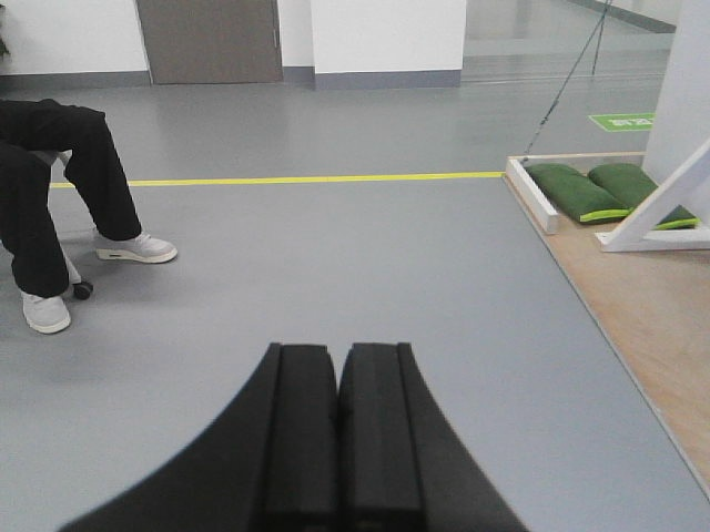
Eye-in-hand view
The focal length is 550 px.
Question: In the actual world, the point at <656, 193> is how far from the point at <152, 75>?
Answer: They're about 3.27 metres apart.

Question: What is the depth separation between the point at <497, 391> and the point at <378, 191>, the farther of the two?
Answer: 0.97 metres, approximately.

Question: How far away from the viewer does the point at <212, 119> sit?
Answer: Estimated at 3.18 metres.

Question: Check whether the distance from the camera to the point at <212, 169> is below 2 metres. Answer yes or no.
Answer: no

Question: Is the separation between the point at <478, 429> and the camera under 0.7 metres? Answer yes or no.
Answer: no

